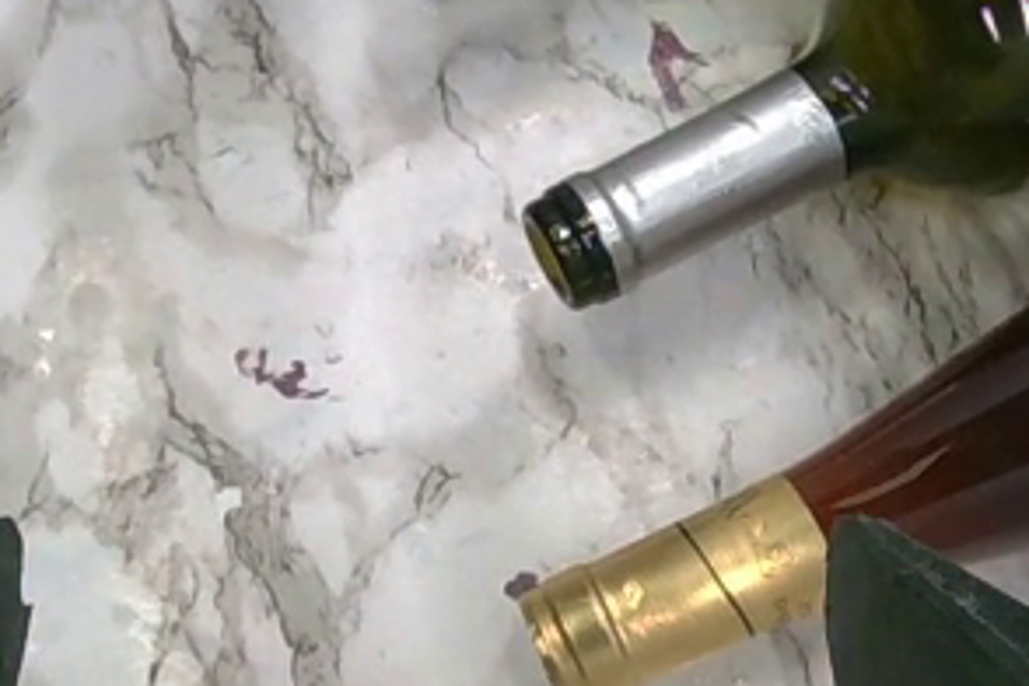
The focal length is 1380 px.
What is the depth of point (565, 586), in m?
0.288
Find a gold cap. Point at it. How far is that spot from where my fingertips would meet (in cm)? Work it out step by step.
Where the fingertips would meet: pixel (418, 558), depth ~ 14.9 cm
Gold cap: pixel (729, 575), depth ~ 28.0 cm
Forward = object depth - fingertip depth = 28.0 - 14.9 = 13.1 cm
Right of the fingertips ~ 5.8 cm
Down from the fingertips ~ 2.1 cm
Total distance = sqrt(forward**2 + right**2 + down**2) = sqrt(13.1**2 + 5.8**2 + 2.1**2) = 14.5 cm
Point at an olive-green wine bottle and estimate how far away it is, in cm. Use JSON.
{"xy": [988, 54], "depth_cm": 29.5}
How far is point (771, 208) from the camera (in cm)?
30.7
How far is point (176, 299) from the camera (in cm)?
35.8
